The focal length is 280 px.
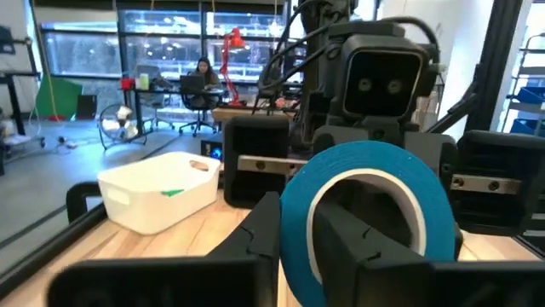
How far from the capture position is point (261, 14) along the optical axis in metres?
4.198

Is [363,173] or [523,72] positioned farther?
[523,72]

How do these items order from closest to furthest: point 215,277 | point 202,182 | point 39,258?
point 215,277 → point 39,258 → point 202,182

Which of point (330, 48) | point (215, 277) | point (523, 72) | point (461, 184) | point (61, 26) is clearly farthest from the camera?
point (61, 26)

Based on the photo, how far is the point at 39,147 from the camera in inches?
135.35

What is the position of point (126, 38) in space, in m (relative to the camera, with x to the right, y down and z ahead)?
(-2.321, -1.838, 4.291)

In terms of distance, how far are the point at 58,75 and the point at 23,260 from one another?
5300 millimetres

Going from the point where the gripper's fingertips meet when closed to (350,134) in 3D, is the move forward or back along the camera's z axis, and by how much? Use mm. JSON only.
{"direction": "forward", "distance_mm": 46}

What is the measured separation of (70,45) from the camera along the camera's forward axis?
4.318 metres

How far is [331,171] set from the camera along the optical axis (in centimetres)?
9.5

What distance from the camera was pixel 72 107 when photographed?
13.425 feet

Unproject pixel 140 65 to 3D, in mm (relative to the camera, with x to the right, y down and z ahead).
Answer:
(-2120, -1442, 4356)

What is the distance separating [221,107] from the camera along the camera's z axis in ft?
6.781

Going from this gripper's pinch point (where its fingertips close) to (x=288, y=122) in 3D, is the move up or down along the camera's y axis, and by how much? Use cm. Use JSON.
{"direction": "up", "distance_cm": 4.0}

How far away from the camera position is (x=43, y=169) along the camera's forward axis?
2947 millimetres

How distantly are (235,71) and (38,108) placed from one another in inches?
108.55

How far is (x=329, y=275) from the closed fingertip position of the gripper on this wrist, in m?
0.033

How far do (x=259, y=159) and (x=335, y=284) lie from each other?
4.26 inches

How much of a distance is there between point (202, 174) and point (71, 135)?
427.7 centimetres

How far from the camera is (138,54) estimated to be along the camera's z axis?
4326 mm

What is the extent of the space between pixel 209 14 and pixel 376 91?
4.695 metres

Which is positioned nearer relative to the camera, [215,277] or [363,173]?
[215,277]

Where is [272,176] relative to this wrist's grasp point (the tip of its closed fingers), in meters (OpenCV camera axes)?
(-0.011, -0.006, 0.070)

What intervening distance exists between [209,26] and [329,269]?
4.761 m

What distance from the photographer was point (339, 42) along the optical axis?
0.758 ft

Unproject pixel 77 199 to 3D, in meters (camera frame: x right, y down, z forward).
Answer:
(-0.373, 0.083, 0.519)

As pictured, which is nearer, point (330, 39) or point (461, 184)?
point (461, 184)
